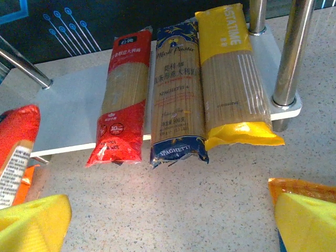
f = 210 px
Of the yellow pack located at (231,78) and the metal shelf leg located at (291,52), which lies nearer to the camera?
the metal shelf leg
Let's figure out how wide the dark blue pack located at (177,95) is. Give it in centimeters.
7.5 cm
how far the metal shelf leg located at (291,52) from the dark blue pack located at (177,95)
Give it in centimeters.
14.7 cm
